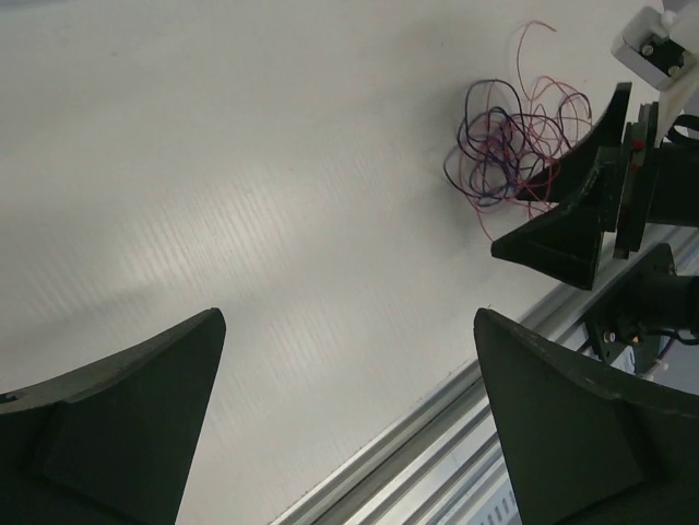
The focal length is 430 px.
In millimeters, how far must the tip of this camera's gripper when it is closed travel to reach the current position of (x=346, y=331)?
170

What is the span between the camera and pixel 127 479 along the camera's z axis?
0.09 m

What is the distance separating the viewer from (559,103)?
1.362ft

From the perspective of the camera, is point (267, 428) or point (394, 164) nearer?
point (267, 428)

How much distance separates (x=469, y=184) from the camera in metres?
0.37

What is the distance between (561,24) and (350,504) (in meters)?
0.49

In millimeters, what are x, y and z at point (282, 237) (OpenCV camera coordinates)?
(-38, -26, 291)

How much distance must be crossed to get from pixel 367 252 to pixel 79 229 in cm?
18.6

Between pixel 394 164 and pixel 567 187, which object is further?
pixel 567 187

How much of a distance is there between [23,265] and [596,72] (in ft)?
1.76

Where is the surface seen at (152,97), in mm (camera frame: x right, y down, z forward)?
(-109, -106, 251)

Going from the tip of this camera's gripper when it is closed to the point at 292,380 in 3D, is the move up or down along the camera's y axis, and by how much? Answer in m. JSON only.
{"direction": "down", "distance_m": 0.055}

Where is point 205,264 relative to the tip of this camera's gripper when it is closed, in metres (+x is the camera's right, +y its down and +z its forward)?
(-0.081, -0.025, 0.118)

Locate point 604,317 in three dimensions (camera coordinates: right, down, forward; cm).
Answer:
(29.7, 4.5, 46.3)

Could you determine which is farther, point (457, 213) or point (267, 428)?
point (457, 213)

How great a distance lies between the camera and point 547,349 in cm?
10.0

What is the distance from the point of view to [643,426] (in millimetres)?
61

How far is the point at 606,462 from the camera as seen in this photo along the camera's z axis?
0.232ft

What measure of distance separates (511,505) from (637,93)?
482 millimetres

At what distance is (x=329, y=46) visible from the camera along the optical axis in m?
0.30

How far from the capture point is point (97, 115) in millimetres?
238

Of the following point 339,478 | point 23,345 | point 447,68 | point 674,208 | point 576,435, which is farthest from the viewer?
point 447,68

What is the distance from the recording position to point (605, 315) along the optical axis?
0.46 m

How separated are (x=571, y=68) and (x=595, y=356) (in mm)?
309

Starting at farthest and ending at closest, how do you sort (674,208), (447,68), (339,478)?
1. (447,68)
2. (339,478)
3. (674,208)

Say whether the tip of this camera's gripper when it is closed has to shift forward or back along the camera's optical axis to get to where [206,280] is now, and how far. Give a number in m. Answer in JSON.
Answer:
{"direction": "forward", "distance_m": 0.119}

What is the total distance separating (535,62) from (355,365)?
1.094ft
